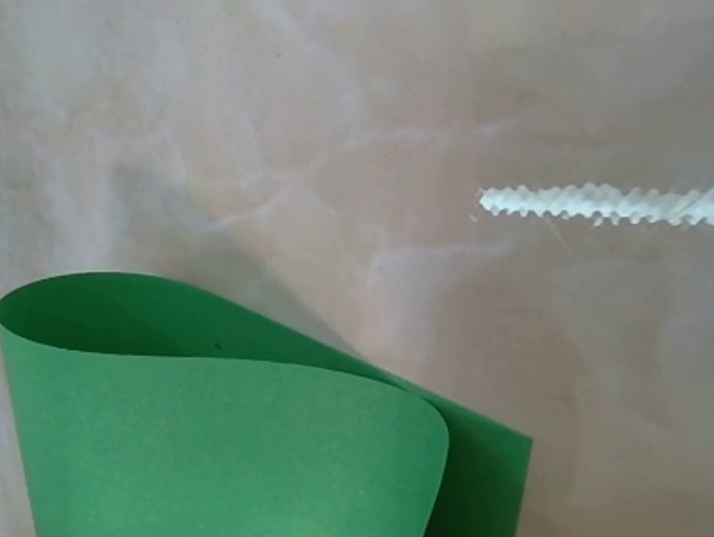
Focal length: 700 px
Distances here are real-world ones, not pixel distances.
[INFO] Euclidean the spot at (96,125)–the spot at (391,418): 0.081 m
[INFO] the spot at (176,408) ↔ the spot at (599,466) distance: 0.062 m
[INFO] the spot at (508,80) depth: 0.072 m
[INFO] farther object (the spot at (96,125) | the spot at (176,408)): The spot at (96,125)
[INFO] distance from camera to the spot at (391,418): 0.087 m
[INFO] 3D distance between the spot at (508,80) and the spot at (198,470): 0.071 m
[INFO] depth to the spot at (176,406): 0.104 m
